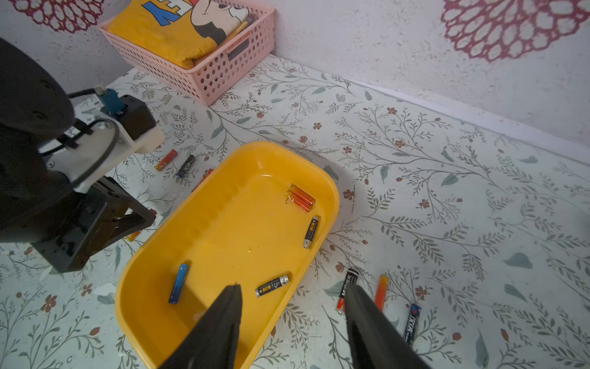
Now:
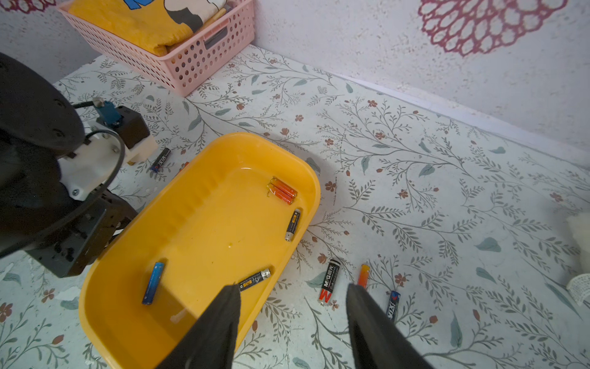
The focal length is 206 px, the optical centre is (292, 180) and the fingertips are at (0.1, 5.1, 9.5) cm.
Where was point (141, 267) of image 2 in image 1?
[168, 268]
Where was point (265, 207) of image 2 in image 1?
[284, 214]
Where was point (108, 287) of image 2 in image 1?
[139, 286]
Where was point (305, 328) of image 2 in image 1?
[322, 336]
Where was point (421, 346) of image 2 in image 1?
[443, 363]
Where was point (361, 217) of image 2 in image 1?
[380, 227]
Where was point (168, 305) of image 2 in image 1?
[191, 305]
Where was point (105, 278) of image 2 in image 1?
[137, 277]
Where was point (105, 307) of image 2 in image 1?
[137, 304]
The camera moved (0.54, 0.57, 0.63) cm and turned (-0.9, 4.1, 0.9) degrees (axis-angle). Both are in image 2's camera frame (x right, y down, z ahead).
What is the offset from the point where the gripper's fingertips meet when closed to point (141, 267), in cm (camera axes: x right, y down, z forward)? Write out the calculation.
Match in image 1: (168, 268)
Lens distortion: small
With the camera's turn undone = (168, 268) rotated by (0.9, -4.1, -0.9) degrees = (149, 270)
Disparity in x = 149 - 141 = 8 px, too small to triangulate
Estimated depth ≈ 24.7 cm
Right of the camera ≈ -18.1 cm
Down from the camera ≈ 9.8 cm
From the fingertips = (right, down, depth) - fingertips = (-18.1, 9.8, 24.7) - (0.1, 5.1, 9.5) = (-18.2, 4.7, 15.2) cm
Between the fingers? no
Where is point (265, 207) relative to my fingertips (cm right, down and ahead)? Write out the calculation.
Match in image 1: (284, 214)
Lens distortion: small
With the camera's turn undone = (284, 214) rotated by (0.9, -4.1, -0.9) degrees = (270, 211)
Disparity in x = 270 - 265 = 5 px, too small to triangulate
Estimated depth ≈ 30.0 cm
Right of the camera ≈ -3.8 cm
Down from the camera ≈ 3.7 cm
From the fingertips = (right, down, depth) - fingertips = (-3.8, 3.7, 30.0) - (0.1, 5.1, 9.5) = (-3.9, -1.4, 20.5) cm
Between the fingers? no
